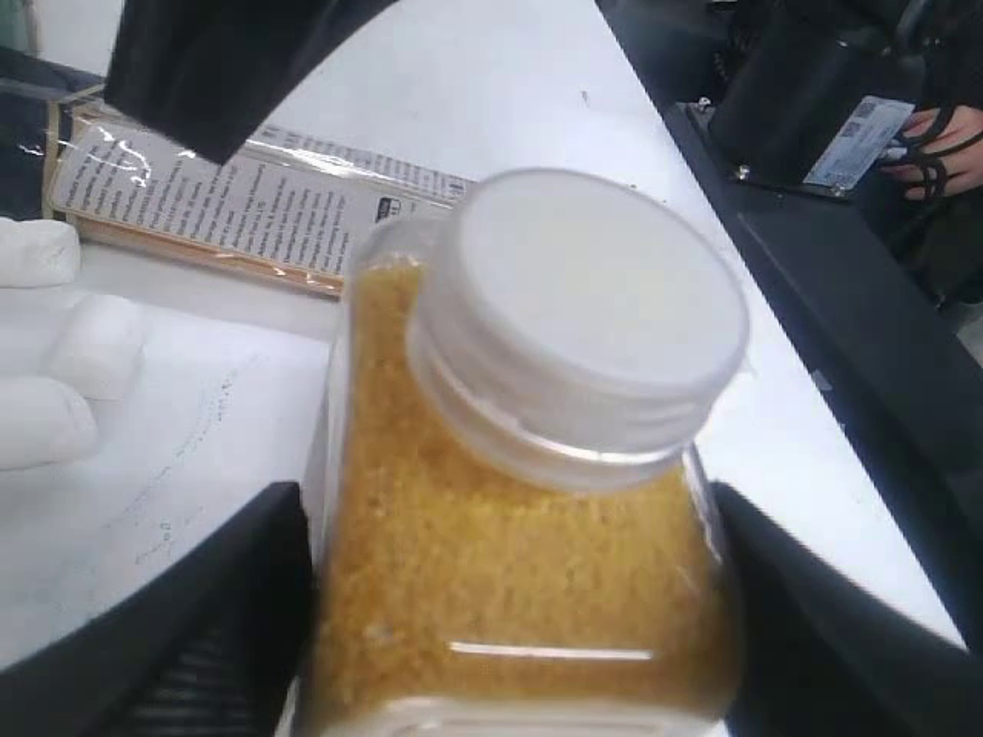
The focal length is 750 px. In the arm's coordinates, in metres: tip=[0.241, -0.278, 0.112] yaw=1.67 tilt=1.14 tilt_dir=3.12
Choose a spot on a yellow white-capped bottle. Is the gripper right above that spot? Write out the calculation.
Yellow white-capped bottle: pixel (522, 508)
Going straight down, the gripper lands at: (500, 535)
Error right in the image ≈ -0.005 m, after correcting for the viewing angle (in raw pixels, the point is right of the landing spot)
Error up in the image ≈ -0.013 m, after correcting for the viewing angle (in raw pixels, the point is above the landing spot)
Image right, in the arm's axes = (cos(yaw), sin(yaw)) = (cos(1.67), sin(1.67)) = (-0.099, 0.995)
Image up, in the arm's axes = (-sin(yaw), cos(yaw)) = (-0.995, -0.099)
Move = error right × image right + error up × image up = -0.005 × (-0.099, 0.995) + (-0.013) × (-0.995, -0.099) = (0.013, -0.004) m
Target = tip + move = (0.241, -0.278) + (0.013, -0.004) = (0.254, -0.282) m
Length of the move = √(0.013² + (-0.004)²) = 0.014 m
Lined up (within 0.02 m)? 0.014 < 0.02, so yes
